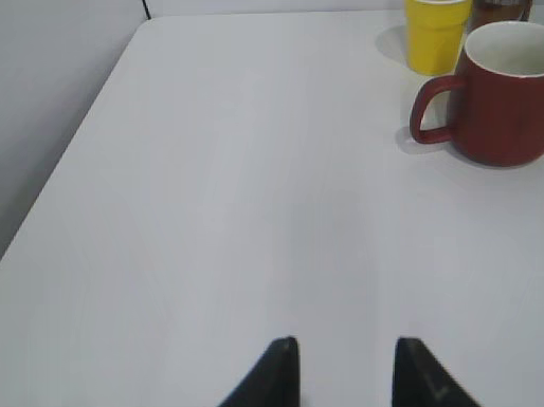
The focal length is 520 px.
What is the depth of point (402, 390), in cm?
10.3
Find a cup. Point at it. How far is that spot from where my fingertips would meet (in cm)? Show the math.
Where the fingertips would meet: pixel (342, 373), depth ≈ 12.0 cm
Cup: pixel (509, 85), depth ≈ 37.0 cm
Ahead = object depth - fingertip depth = 37.0 - 12.0 = 25.0 cm
Right of the fingertips ≈ 12.3 cm
Down from the fingertips ≈ -13.9 cm
Distance = sqrt(ahead^2 + right^2 + down^2) = sqrt(25.0^2 + 12.3^2 + (-13.9)^2) = 31.1 cm
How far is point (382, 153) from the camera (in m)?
0.43
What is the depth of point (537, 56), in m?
0.41
